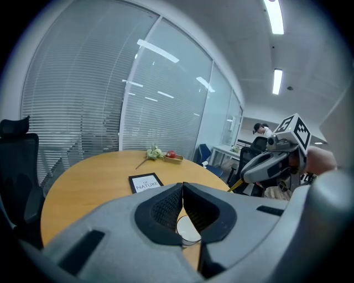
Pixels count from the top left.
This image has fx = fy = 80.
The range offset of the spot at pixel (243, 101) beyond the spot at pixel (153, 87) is 184.7 centimeters.
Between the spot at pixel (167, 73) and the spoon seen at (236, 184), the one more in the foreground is the spoon seen at (236, 184).
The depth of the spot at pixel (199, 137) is 138.1 centimeters.
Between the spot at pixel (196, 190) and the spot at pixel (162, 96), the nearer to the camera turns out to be the spot at pixel (196, 190).
